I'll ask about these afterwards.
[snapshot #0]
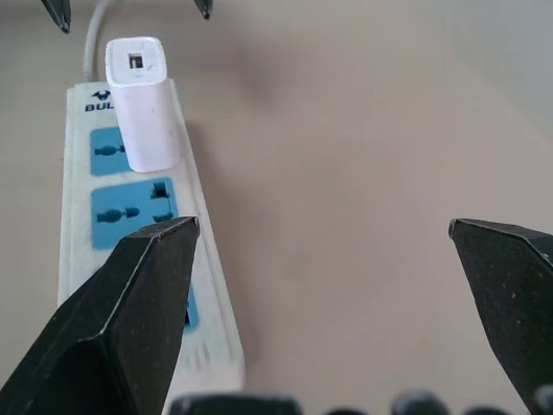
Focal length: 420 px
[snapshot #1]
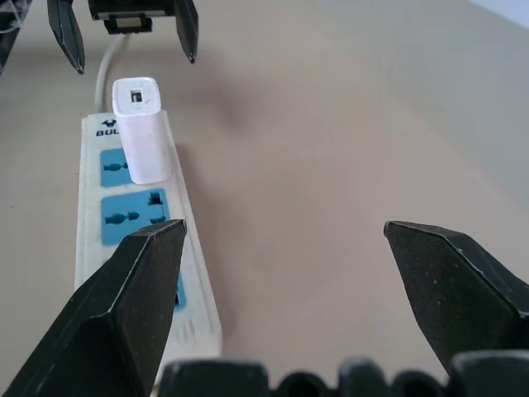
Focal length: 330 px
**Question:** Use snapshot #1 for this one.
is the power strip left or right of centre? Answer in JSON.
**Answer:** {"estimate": "left"}

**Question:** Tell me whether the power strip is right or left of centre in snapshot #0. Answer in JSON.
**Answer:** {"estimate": "left"}

